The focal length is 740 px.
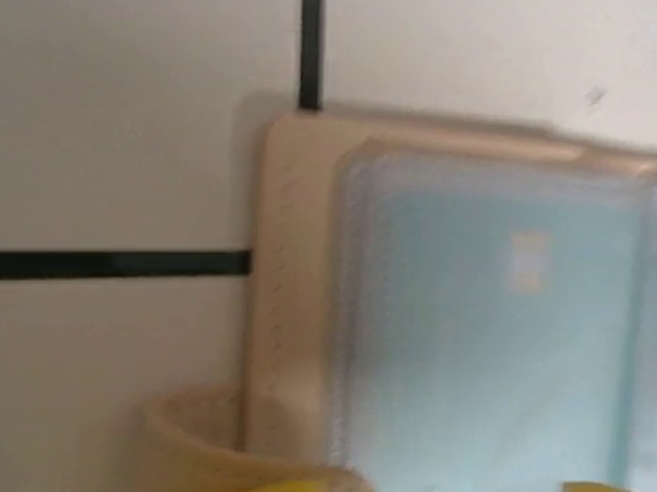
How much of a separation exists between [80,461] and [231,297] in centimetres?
3.0

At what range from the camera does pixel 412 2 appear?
0.12 m

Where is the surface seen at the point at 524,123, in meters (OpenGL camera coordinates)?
(0.036, 0.022, -0.131)

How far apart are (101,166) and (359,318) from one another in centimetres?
4.3

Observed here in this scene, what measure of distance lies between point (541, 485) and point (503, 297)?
36mm

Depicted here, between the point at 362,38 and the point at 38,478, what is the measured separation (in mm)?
80

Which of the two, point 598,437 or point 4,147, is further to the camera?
point 598,437

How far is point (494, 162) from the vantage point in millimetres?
126

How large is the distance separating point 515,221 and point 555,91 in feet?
0.09

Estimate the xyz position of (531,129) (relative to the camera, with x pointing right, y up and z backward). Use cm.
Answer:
(3.7, 2.2, -13.1)

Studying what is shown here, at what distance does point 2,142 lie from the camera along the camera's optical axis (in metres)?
0.10

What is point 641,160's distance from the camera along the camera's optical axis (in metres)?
0.14

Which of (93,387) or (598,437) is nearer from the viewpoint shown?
(93,387)

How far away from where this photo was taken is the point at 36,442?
105 mm

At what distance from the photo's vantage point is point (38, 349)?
104 mm

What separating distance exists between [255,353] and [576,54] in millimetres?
81

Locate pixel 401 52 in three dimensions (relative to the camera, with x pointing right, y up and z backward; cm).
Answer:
(1.2, 3.2, -12.1)

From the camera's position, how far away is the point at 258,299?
4.41 inches

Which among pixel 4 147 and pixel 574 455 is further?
pixel 574 455

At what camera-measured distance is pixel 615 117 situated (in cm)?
13.8

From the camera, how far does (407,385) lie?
11.8cm
